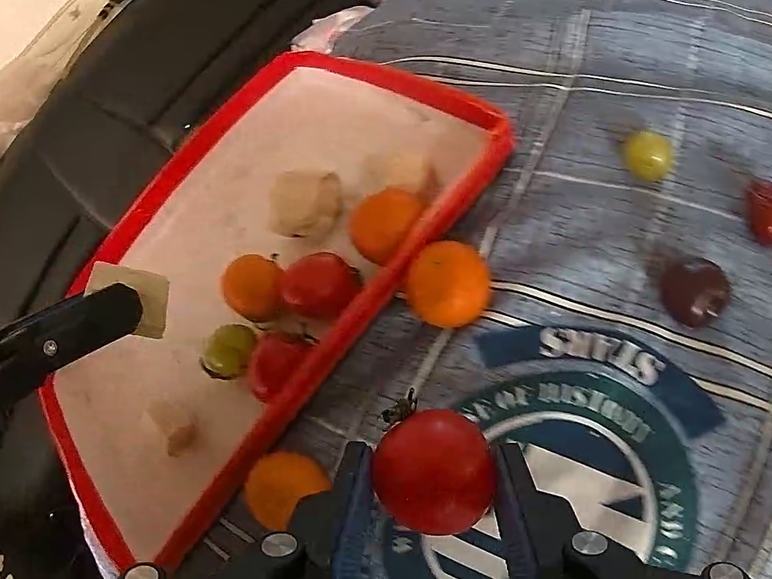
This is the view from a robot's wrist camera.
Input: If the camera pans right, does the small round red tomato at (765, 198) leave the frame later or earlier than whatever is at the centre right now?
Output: later
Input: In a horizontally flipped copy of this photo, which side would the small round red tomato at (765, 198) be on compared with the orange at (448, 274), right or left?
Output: left
